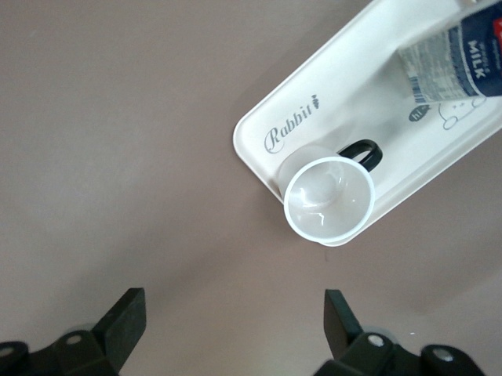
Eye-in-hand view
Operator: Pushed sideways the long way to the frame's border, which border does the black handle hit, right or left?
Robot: left
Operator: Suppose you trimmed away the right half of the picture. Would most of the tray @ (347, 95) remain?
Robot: no
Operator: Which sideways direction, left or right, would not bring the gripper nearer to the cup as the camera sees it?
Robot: left
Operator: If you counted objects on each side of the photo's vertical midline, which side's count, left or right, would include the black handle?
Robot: right
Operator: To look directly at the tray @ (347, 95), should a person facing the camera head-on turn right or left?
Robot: left
